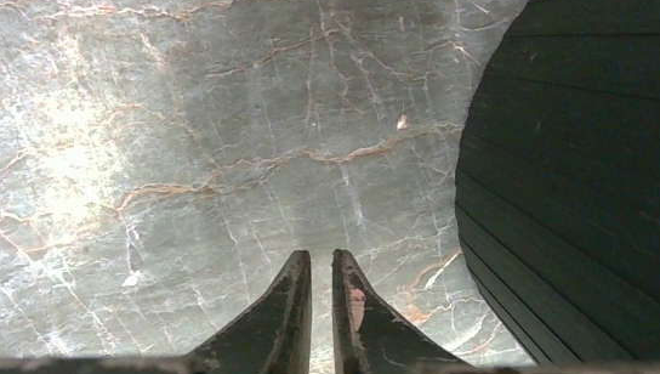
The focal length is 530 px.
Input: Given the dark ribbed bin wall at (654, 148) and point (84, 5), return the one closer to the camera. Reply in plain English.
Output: Going with the dark ribbed bin wall at (654, 148).
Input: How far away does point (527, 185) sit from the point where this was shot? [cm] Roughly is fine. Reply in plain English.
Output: It's roughly 15 cm from the lens.
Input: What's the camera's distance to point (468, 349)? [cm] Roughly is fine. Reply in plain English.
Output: Maybe 22 cm.
